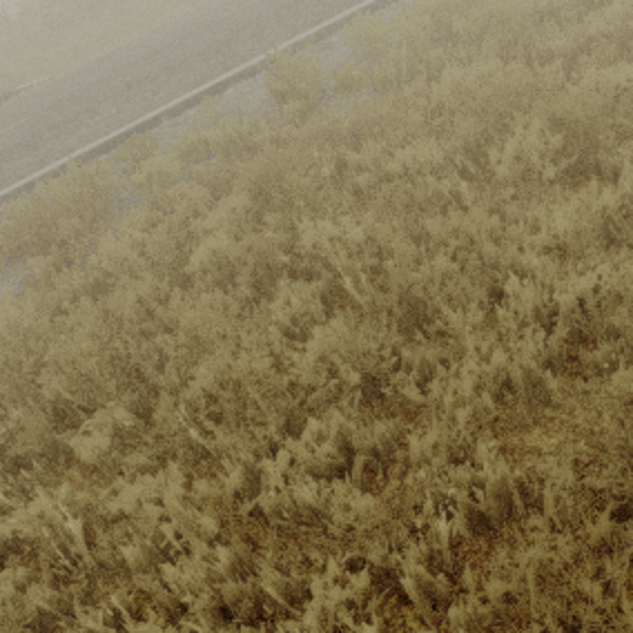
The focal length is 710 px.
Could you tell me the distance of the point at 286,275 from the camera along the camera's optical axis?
553cm

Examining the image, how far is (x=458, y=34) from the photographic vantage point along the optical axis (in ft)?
27.2

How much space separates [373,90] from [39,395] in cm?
499

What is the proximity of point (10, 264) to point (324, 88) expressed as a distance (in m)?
4.37

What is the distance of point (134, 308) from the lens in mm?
5752

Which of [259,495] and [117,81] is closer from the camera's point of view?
[259,495]

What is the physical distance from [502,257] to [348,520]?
2.10 m

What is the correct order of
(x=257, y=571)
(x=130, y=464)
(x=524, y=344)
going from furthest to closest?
1. (x=130, y=464)
2. (x=524, y=344)
3. (x=257, y=571)

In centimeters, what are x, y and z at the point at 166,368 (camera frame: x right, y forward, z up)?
(-108, 501, -37)

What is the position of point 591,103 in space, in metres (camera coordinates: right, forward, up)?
(1.95, 5.22, 1.53)

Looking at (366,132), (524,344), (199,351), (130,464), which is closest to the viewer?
(524,344)

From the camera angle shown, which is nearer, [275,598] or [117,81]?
[275,598]

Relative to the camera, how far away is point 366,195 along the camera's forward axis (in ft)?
21.1

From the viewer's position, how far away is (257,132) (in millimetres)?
8476

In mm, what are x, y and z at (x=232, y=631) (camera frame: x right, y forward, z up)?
(-392, 3277, -1436)

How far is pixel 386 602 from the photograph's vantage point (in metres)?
3.36

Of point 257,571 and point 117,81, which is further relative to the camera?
point 117,81

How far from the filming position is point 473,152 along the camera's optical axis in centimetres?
610

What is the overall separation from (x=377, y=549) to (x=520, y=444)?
3.27ft

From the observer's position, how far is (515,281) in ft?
14.2

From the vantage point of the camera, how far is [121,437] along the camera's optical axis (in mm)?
4865

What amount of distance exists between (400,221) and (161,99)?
667 centimetres

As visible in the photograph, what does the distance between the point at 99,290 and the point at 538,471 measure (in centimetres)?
495
